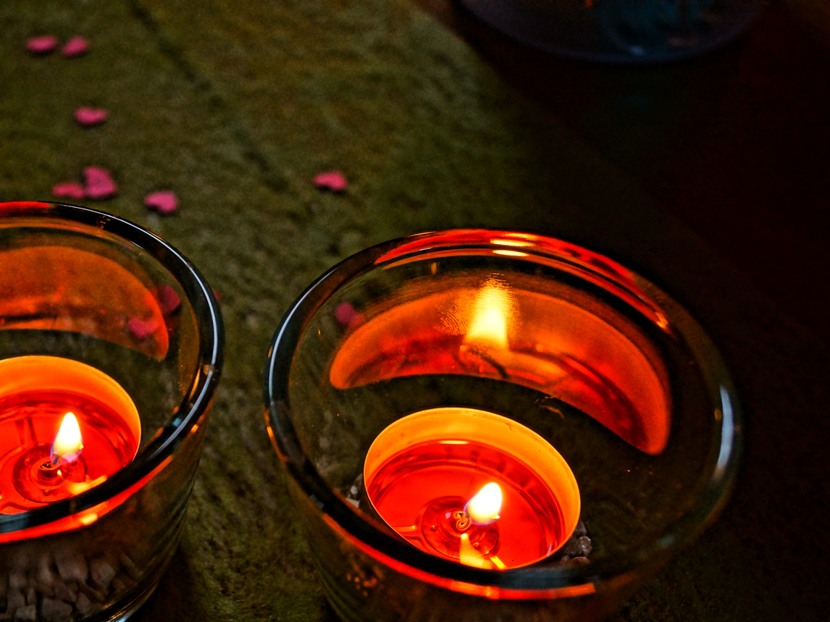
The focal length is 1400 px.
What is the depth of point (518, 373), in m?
0.256
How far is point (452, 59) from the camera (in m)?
0.333
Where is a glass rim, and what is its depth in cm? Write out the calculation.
Position in the image: (513, 577)
Endpoints: (263, 384), (742, 450)
Span in the image = √((742 - 263)² + (450 - 384)²) = 484 px
Physical span ≈ 7.3 cm
Distance = focal length · physical span / span in the image = 1400 · 7.3 / 484 = 21.1 cm
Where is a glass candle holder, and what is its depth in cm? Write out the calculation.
Position in the image: (494, 444)
Endpoints: (290, 483), (734, 399)
Span in the image = √((734 - 290)² + (483 - 399)²) = 452 px
Physical span ≈ 7.8 cm
Distance = focal length · physical span / span in the image = 1400 · 7.8 / 452 = 24.2 cm
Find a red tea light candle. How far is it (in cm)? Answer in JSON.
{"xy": [30, 433], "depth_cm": 25.9}
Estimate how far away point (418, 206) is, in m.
0.301
